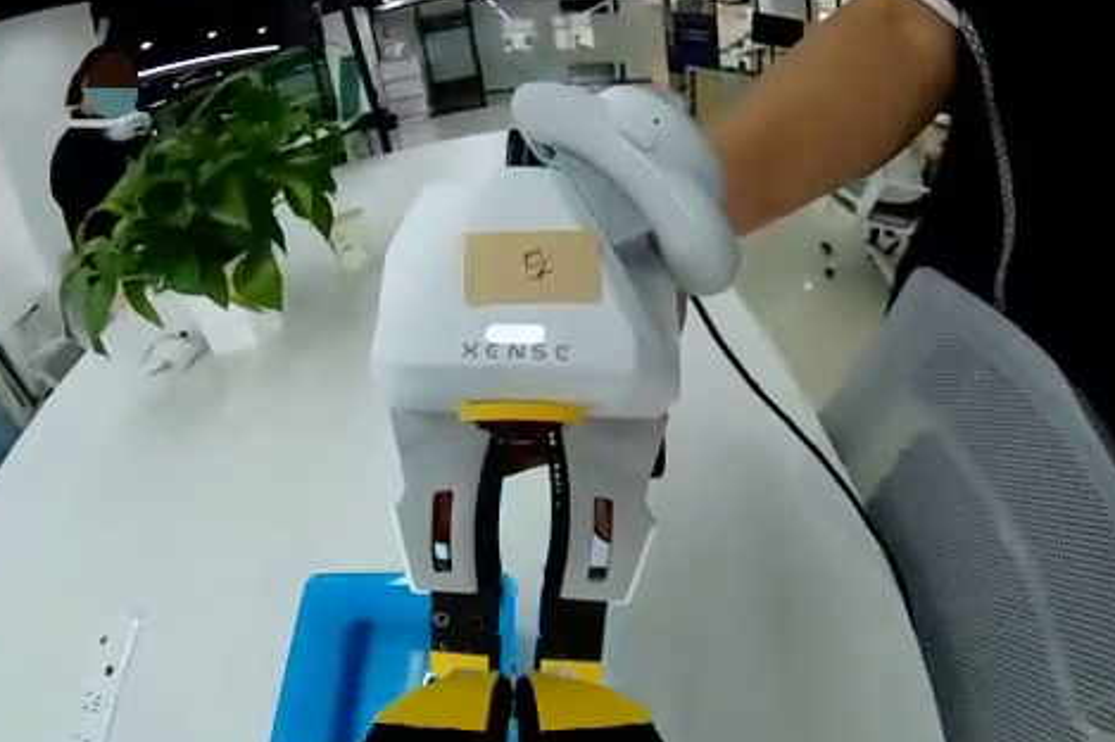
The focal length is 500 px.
length of the tan sticker (centimeters) ... 2.5
closer to viewer the tan sticker vs the leafy green potted plant ... tan sticker
straight-line distance the tan sticker near (512, 267) to the leafy green potted plant near (191, 224) (centimeters) ... 52.3
